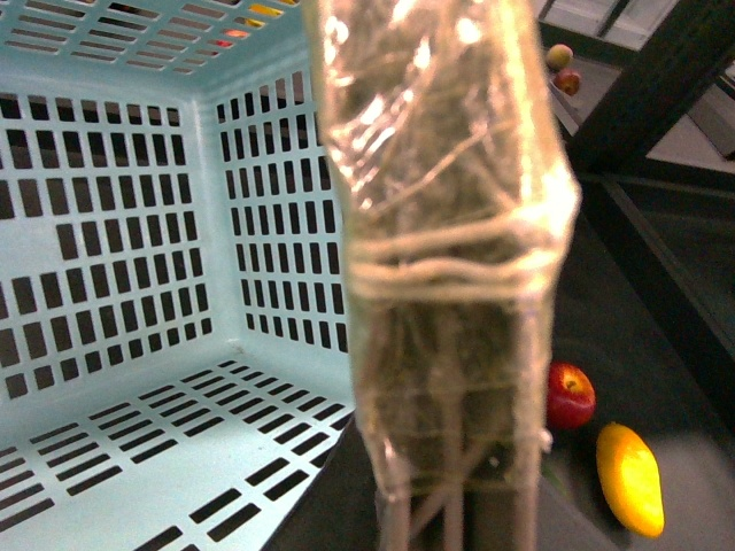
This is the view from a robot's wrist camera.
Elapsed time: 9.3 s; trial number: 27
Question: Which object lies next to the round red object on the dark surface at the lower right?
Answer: An elongated yellow object

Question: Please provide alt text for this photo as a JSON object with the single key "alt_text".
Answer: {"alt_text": "A wrapped gripper in front of a pale blue plastic basket, with a red and a yellow fruit-like object on a dark surface to the right."}

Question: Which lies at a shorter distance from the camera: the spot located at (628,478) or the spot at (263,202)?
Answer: Of the spot located at (628,478) and the spot at (263,202), the lower depth value goes to the spot at (263,202).

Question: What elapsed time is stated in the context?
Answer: The stated elapsed time is 9.3 s.

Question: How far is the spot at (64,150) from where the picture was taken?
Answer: The spot at (64,150) lies at roughly 27.4 centimeters from the camera.

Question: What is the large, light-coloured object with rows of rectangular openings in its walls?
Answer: A plastic basket

